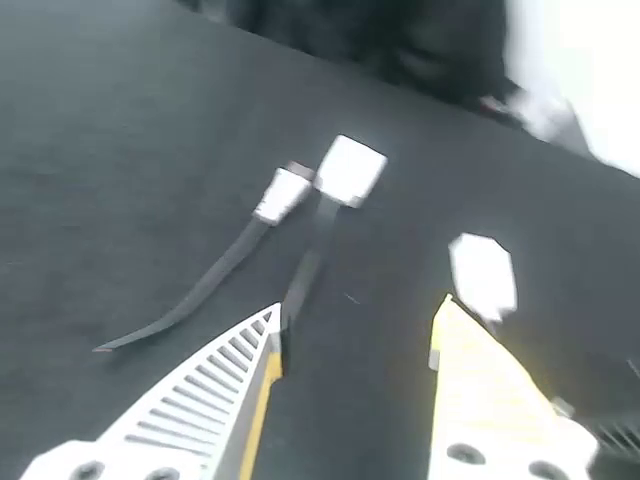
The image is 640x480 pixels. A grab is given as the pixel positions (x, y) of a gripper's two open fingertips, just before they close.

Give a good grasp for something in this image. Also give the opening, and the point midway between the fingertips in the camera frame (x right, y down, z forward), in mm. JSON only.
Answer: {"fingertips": [[311, 157], [375, 192]], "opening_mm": 56, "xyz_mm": [26, -46, 349]}

